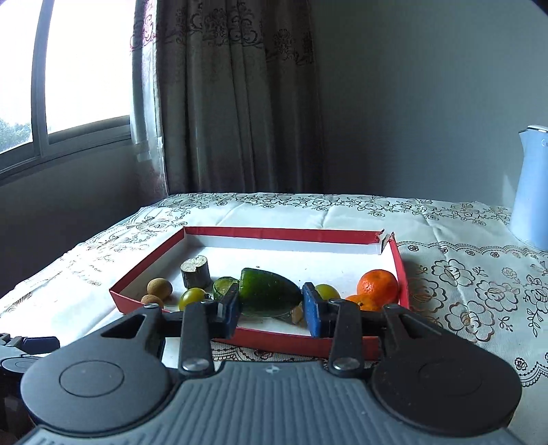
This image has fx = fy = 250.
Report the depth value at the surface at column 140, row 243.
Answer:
About 44.1 cm.
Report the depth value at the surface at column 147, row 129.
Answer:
About 72.9 cm.
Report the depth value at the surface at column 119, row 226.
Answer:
About 54.5 cm.
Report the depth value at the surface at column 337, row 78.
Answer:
About 109.9 cm.
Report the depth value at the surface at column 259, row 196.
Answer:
About 64.9 cm.
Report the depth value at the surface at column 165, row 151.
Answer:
About 73.0 cm.
